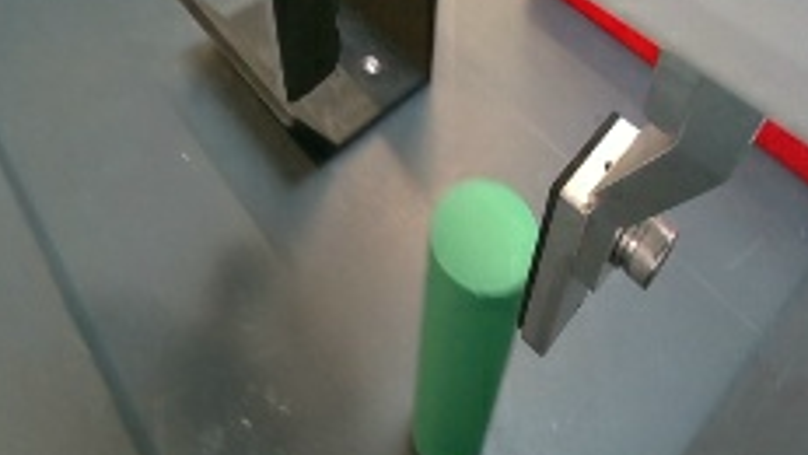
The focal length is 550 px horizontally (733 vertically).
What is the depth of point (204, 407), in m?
0.243
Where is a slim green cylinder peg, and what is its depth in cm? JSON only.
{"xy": [484, 236], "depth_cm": 15.8}
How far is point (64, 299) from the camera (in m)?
0.267
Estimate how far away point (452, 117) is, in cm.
32.9
